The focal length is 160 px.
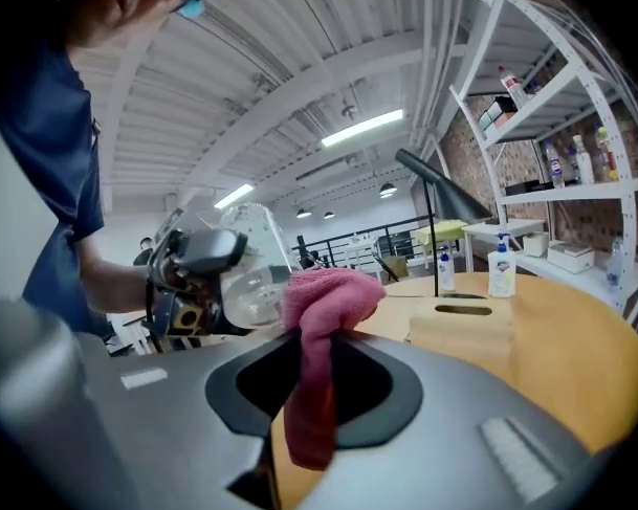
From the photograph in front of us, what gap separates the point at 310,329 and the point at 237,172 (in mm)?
3831

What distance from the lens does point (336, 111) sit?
188.9 centimetres

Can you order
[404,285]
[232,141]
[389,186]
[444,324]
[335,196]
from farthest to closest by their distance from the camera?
1. [335,196]
2. [389,186]
3. [232,141]
4. [404,285]
5. [444,324]

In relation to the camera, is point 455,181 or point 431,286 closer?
point 431,286

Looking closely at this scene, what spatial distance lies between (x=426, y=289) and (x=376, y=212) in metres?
4.235

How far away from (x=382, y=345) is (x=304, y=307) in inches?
2.03

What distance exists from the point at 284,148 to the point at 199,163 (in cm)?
155.6

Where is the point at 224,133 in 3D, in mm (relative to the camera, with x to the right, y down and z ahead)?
(-1315, -1688, 1675)

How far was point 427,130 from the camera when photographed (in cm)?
220.2

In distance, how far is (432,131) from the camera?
2.173 m

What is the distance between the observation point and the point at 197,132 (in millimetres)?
1485

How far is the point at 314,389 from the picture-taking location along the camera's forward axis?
90 mm

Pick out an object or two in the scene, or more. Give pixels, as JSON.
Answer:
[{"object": "brick wall", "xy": [470, 157]}]

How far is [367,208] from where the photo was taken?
4.433 metres

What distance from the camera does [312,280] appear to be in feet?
0.336

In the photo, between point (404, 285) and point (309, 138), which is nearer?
point (404, 285)

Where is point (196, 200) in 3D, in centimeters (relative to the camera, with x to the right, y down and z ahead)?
(-309.2, -136.5, 328.3)

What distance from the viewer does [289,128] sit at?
2.094 m
